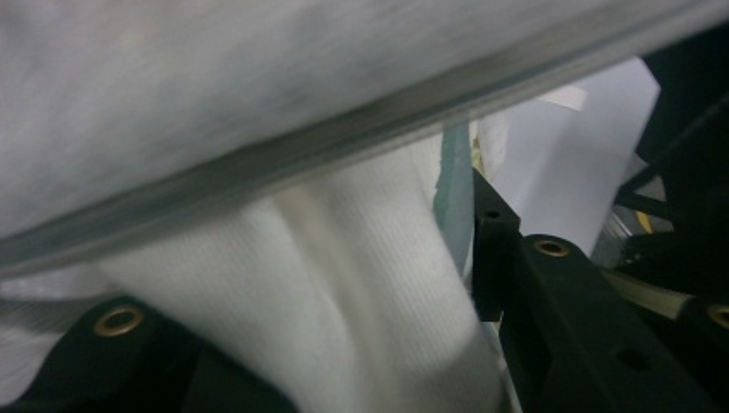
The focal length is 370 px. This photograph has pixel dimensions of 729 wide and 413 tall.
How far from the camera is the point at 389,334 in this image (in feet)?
0.216

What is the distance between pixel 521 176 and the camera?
0.790ft

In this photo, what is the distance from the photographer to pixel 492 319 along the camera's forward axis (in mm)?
91

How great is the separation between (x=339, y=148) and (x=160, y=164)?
29 millimetres

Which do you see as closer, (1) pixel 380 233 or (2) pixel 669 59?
(1) pixel 380 233

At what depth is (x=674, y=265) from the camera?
328mm

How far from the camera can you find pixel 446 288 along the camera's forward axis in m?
0.068

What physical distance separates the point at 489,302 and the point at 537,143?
196mm

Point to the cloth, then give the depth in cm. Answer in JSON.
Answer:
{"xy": [344, 284], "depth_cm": 6.7}

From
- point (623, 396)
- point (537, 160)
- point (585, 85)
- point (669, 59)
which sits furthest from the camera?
point (669, 59)

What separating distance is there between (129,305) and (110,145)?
0.029m

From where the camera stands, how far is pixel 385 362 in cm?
6.7

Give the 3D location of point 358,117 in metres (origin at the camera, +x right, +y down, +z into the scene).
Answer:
(-0.001, -0.014, 0.060)

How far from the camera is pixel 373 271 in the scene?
0.065 metres

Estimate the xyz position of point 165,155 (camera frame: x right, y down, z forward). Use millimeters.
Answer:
(-32, -8, 60)

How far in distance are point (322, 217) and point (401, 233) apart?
0.047 feet

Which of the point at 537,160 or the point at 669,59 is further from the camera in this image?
the point at 669,59

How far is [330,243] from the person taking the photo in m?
0.067
